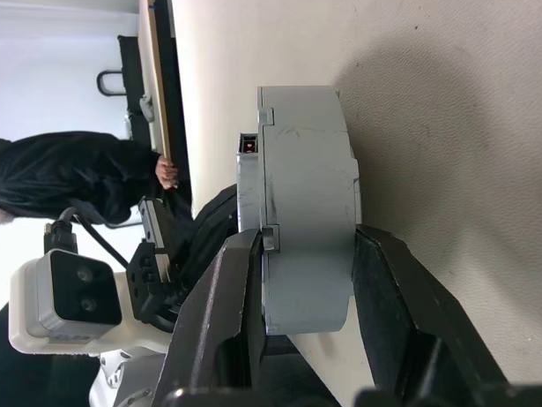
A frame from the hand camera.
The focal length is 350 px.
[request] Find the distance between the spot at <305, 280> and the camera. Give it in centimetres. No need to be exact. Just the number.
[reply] 10
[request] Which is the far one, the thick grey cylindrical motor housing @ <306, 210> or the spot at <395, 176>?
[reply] spot at <395, 176>
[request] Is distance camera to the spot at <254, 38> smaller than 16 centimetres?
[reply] No
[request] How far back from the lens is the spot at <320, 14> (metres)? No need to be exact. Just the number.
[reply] 0.15
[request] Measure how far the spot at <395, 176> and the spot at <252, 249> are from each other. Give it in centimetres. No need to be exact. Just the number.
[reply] 7
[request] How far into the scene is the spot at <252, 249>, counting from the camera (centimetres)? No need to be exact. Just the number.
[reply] 8
